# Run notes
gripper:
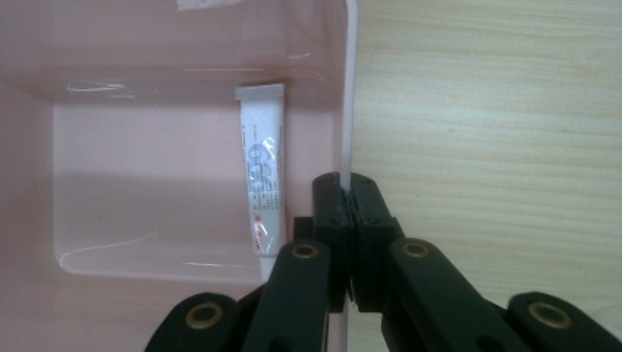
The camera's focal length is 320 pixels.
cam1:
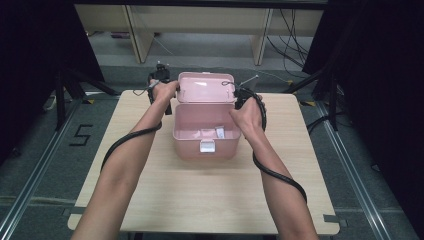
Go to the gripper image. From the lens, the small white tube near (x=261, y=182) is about 20.4 centimetres away.
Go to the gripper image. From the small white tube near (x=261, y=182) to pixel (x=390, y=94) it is 10.2 centimetres.
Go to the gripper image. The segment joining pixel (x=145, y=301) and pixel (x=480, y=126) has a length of 25.3 centimetres.
